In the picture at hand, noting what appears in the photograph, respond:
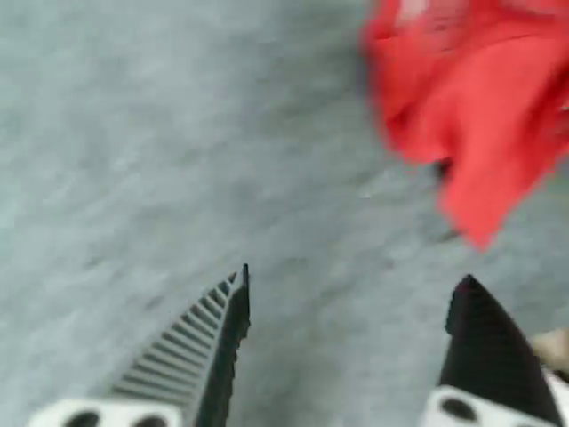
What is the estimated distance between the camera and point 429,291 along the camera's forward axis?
218 millimetres

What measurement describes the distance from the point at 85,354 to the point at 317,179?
0.161 meters

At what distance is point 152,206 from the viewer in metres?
0.198

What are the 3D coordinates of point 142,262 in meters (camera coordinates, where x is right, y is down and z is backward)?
(-0.068, 0.027, -0.208)

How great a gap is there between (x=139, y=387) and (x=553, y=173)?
0.204m

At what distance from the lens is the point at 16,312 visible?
217mm

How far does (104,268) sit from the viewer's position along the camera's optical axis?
0.686ft

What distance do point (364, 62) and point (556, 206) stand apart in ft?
0.396

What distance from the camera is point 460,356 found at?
88 mm

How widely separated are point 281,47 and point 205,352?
0.133 meters

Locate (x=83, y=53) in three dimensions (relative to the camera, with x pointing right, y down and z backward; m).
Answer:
(-0.083, -0.067, -0.175)

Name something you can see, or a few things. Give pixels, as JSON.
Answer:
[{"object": "red shirt", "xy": [471, 116]}]

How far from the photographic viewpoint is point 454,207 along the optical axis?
19.7cm

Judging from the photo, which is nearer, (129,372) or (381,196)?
(129,372)

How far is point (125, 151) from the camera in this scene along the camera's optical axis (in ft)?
0.620

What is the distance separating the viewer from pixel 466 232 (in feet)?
0.672
